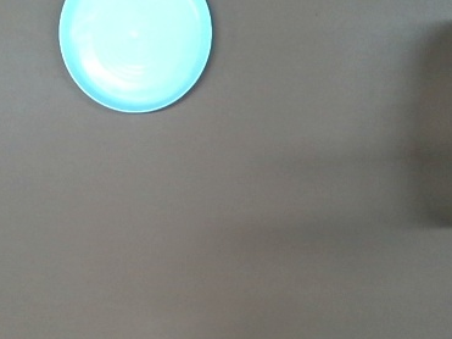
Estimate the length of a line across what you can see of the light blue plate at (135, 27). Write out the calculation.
True span ≈ 18.5 cm
Edge pixels: (59, 32), (211, 32)
Apparent span = 211 - 59 = 152 px
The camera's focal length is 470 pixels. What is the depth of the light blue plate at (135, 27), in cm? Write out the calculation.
Depth = focal length · true span / apparent span = 470 · 18.5 / 152 = 57.2 cm
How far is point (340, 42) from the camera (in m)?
0.574
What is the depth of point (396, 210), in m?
0.611
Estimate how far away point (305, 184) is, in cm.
61.0
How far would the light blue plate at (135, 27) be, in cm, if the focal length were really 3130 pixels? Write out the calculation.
Depth = focal length · true span / apparent span = 3130 · 18.5 / 152 = 381.0 cm
